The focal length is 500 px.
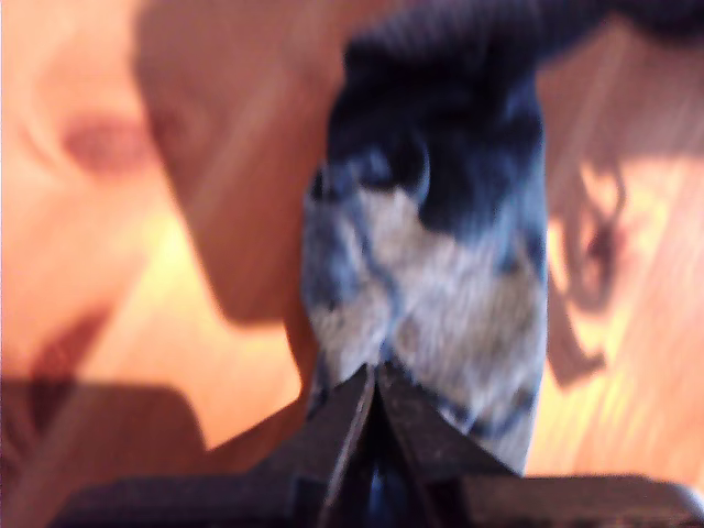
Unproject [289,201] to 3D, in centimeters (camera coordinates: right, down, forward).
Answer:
(-2.1, -2.0, 14.1)

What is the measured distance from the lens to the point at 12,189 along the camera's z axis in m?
0.12

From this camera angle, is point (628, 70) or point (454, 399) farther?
point (628, 70)

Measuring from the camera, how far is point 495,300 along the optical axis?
5.74 inches

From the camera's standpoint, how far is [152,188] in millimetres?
131

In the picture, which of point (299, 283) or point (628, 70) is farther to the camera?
point (628, 70)

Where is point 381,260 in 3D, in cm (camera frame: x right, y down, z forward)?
(0.5, -0.4, 13.4)

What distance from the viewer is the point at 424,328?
13.8cm

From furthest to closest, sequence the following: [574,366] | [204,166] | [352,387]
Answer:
[574,366] > [204,166] > [352,387]

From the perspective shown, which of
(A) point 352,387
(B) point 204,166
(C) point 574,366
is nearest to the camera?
(A) point 352,387

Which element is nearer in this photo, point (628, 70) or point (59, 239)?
point (59, 239)

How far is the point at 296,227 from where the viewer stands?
14.1 cm

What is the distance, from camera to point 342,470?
83 millimetres

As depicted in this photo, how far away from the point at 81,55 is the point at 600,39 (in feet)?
0.53

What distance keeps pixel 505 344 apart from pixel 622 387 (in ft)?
0.17

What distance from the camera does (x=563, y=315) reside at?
16.2 cm

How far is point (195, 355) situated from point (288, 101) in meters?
0.07

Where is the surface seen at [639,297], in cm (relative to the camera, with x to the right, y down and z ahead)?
(9.3, 0.8, 17.0)

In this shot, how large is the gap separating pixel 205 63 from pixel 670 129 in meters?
0.16

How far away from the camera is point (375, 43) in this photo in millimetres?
146

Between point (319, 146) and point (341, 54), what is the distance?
0.095ft

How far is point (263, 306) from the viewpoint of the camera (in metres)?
0.14

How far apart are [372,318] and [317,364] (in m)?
0.02
